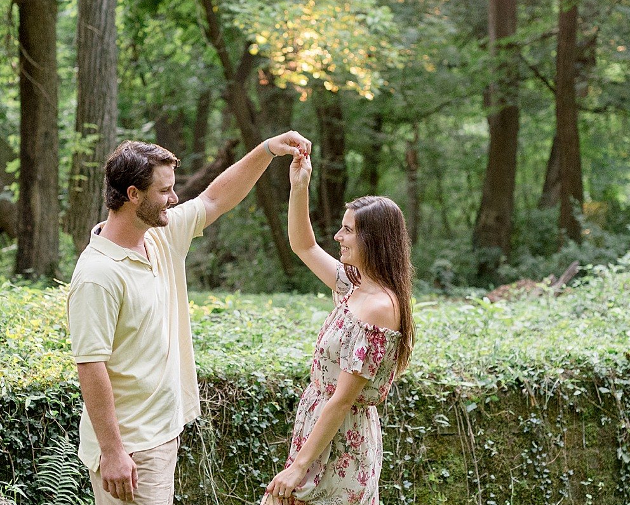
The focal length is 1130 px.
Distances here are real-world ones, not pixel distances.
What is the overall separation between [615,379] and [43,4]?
292 inches

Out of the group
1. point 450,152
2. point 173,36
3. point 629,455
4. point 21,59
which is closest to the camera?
point 629,455

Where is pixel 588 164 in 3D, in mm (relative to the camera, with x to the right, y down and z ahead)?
(6244, -2015, 25716)

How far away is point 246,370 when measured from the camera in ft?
21.7

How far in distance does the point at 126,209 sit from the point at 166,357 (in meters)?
0.55

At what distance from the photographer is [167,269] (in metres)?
4.31

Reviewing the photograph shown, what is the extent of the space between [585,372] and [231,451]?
242 centimetres

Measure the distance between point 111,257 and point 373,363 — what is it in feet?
3.32

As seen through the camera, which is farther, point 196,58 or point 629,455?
point 196,58

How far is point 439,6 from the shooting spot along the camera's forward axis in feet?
72.8

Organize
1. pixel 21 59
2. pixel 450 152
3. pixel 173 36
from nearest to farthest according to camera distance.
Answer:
pixel 21 59 < pixel 173 36 < pixel 450 152

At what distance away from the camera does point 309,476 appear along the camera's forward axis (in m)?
4.23

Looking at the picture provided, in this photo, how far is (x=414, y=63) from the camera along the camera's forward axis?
2140cm

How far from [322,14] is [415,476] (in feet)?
27.8

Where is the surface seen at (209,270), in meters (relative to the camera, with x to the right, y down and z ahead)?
(-2.14, 0.36, 23.00)

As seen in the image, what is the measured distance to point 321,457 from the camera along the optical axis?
421 centimetres

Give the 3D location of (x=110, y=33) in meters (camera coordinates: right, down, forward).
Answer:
(-2.32, -2.49, 12.85)

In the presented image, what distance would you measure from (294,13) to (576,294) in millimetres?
5150

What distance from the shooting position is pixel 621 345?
25.1 feet

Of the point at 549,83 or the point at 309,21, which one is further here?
the point at 549,83

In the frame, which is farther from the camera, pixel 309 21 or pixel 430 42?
pixel 430 42

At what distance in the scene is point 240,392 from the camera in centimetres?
651

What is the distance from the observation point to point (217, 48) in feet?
60.9
